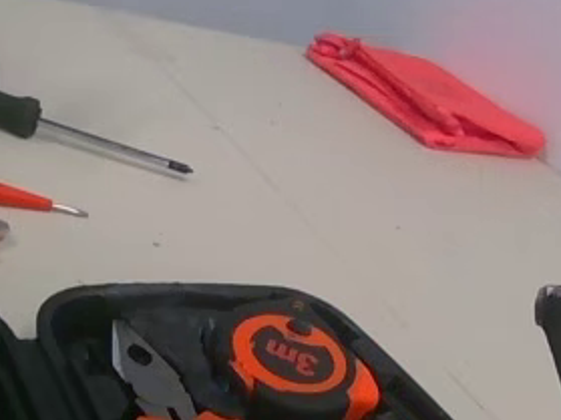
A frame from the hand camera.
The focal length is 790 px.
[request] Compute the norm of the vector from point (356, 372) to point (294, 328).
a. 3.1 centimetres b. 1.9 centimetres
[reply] a
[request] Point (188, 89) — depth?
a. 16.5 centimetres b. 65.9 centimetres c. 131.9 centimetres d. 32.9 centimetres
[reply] b
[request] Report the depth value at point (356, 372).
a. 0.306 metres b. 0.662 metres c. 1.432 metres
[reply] a
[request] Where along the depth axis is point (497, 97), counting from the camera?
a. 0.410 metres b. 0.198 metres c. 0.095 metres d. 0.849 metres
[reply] d
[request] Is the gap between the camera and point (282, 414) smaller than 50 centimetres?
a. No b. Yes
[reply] b
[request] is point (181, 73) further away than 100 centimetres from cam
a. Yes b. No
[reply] b
